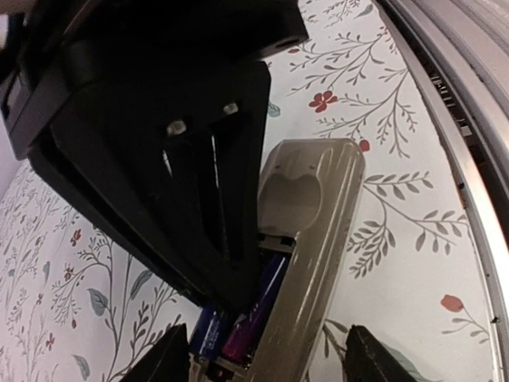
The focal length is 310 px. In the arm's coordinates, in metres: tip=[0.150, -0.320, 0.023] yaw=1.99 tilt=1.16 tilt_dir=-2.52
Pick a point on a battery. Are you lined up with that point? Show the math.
Battery: at (242, 342)
Going straight down, the gripper lands at: (268, 341)
Offset right in the image ≈ -0.008 m
Offset up in the image ≈ 0.000 m
Image right, in the arm's axes = (cos(yaw), sin(yaw)) = (cos(1.99), sin(1.99)) = (-0.407, 0.913)
Image up, in the arm's axes = (-sin(yaw), cos(yaw)) = (-0.913, -0.407)
Move = offset right × image right + offset up × image up = -0.008 × (-0.407, 0.913) + 0.000 × (-0.913, -0.407) = (0.003, -0.007) m
Target = tip + move = (0.150, -0.320) + (0.003, -0.007) = (0.153, -0.327) m
Length of the move = √(0.003² + (-0.007)²) = 0.008 m
Lined up (within 0.02 m)? 0.008 < 0.02, so yes
